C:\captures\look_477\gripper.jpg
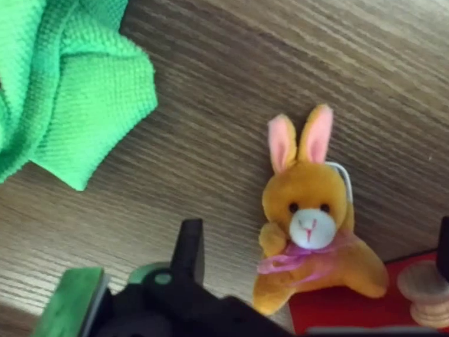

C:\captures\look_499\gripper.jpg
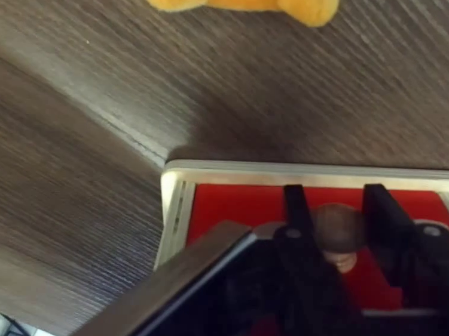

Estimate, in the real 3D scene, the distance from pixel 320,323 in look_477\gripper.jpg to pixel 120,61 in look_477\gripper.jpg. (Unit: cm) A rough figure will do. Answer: In the real scene, pixel 320,323 in look_477\gripper.jpg and pixel 120,61 in look_477\gripper.jpg are separated by 14 cm, point to point.
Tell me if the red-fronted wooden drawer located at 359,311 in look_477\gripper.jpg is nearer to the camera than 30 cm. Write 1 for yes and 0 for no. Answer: 1
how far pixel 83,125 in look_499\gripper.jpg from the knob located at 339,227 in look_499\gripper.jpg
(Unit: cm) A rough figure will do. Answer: The Euclidean distance from pixel 83,125 in look_499\gripper.jpg to the knob located at 339,227 in look_499\gripper.jpg measures 13 cm.
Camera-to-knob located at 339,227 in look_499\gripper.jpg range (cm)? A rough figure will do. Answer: The knob located at 339,227 in look_499\gripper.jpg has a depth from the camera of 13 cm.
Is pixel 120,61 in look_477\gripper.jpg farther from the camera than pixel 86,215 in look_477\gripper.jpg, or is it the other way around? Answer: Comparing pixel 86,215 in look_477\gripper.jpg and pixel 120,61 in look_477\gripper.jpg, the more distant object is pixel 86,215 in look_477\gripper.jpg.
